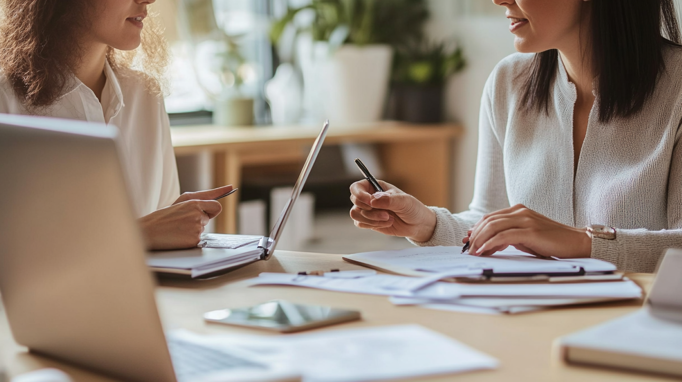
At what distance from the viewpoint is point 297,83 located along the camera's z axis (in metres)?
3.69

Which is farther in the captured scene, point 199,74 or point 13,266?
point 199,74

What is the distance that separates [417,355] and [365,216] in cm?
54

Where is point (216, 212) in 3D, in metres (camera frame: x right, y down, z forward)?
(-0.21, 0.04, 1.17)

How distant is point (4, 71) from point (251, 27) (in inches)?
94.3

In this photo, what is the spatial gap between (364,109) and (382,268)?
2.57m

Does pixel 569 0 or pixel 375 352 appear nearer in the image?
pixel 375 352

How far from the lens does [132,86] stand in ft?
5.12

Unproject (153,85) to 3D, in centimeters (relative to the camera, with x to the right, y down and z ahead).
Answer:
(-43, -24, 159)

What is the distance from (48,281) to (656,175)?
3.57ft

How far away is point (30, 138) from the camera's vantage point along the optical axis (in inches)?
26.0

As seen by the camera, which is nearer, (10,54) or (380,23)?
(10,54)

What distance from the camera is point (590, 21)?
1.41m

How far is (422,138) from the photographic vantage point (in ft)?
11.6

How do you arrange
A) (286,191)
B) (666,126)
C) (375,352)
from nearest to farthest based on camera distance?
(375,352)
(666,126)
(286,191)

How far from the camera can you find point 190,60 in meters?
3.23

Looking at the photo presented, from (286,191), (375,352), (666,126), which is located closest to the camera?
(375,352)

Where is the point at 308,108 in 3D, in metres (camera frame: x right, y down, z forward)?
(-0.18, -0.46, 3.80)

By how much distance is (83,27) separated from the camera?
4.62ft

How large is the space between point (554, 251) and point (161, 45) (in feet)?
3.61

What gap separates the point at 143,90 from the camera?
5.16 feet

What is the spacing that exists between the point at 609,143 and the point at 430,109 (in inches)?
88.1

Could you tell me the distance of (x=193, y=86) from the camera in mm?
3445
